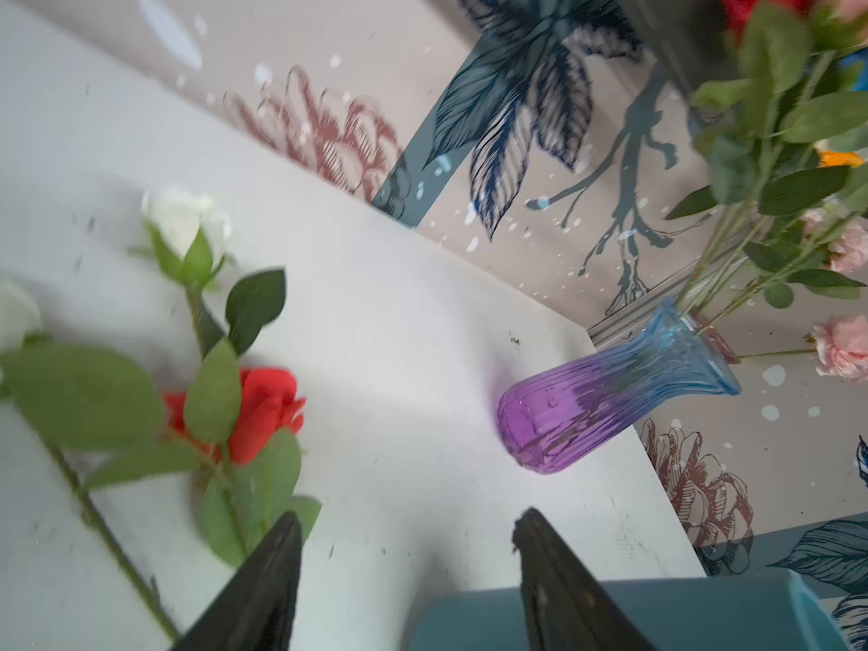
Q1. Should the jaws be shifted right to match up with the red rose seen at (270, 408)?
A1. no

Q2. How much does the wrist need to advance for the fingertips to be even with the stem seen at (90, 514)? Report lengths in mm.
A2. Around 67 mm forward.

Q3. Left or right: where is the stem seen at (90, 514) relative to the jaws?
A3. The answer is left.

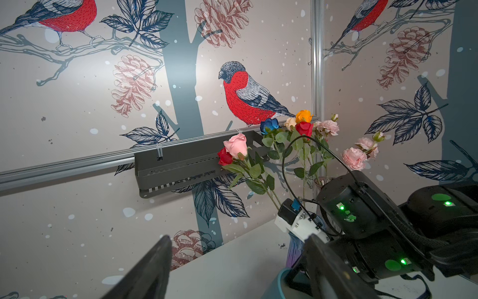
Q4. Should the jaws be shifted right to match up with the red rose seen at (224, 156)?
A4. no

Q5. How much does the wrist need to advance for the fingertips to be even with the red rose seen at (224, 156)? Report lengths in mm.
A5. Around 313 mm forward.

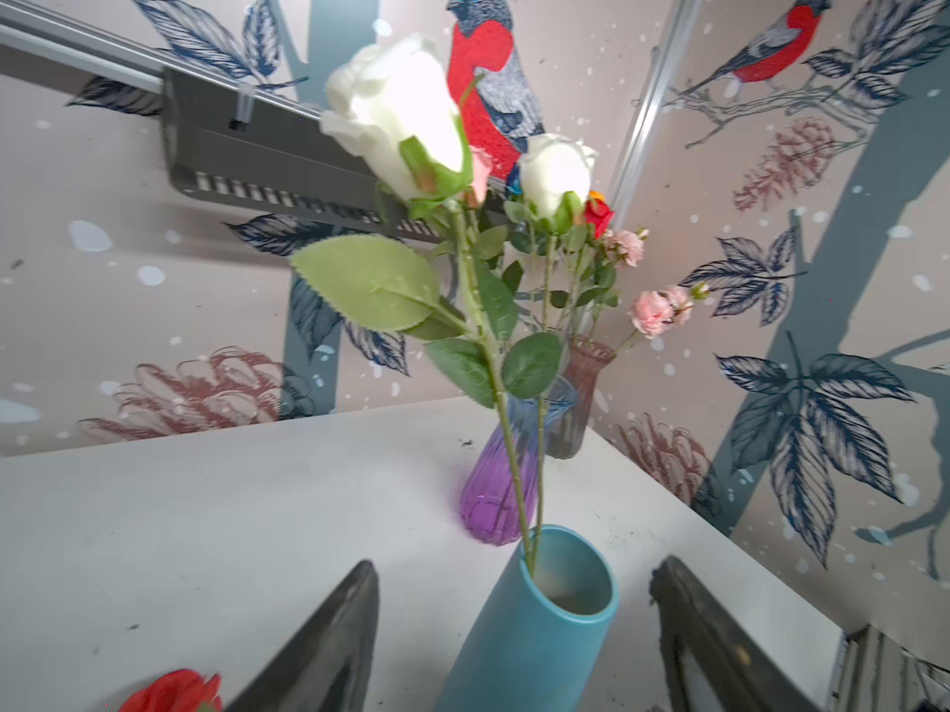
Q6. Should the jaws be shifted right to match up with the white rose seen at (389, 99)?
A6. no

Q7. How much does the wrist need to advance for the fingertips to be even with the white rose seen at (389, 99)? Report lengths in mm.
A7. Around 109 mm forward.

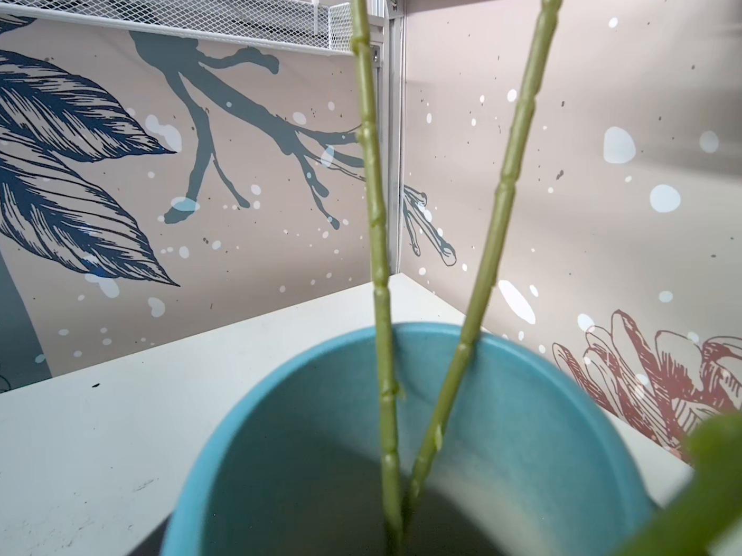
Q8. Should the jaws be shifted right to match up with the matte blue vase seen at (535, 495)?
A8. yes

